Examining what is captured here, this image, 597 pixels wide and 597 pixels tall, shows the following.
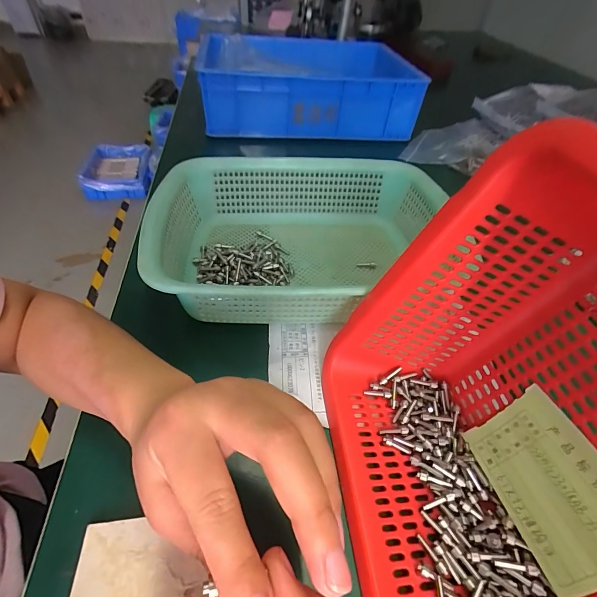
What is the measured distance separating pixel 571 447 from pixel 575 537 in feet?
0.154

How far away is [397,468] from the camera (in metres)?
0.244

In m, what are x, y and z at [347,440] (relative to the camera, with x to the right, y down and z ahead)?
(0.036, 0.105, 0.251)

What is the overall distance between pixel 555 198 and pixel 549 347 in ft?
0.329

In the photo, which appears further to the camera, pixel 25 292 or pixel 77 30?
pixel 77 30

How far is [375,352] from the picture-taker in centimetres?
28.0

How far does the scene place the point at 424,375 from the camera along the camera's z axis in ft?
0.951

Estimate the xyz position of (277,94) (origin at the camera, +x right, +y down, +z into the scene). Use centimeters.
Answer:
(-3.3, -32.3, 54.0)

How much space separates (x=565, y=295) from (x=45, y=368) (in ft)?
1.158

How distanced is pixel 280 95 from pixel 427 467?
54.8cm

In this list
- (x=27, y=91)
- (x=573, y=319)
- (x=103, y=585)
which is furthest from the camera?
(x=27, y=91)

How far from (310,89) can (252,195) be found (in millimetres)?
247

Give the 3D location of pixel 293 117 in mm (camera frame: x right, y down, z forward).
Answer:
(-8, -312, 586)

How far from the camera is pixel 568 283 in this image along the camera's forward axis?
216 mm

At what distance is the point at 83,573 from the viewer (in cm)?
19.5

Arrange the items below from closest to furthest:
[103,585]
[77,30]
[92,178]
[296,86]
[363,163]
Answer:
1. [103,585]
2. [363,163]
3. [296,86]
4. [92,178]
5. [77,30]

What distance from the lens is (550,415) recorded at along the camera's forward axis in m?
0.215

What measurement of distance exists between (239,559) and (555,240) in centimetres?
22.9

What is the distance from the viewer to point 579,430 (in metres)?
0.201

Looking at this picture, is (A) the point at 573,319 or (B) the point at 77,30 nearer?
(A) the point at 573,319

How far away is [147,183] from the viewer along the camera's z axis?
4.632 ft

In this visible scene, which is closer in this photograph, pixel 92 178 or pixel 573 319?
pixel 573 319

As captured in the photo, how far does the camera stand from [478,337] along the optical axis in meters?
0.260
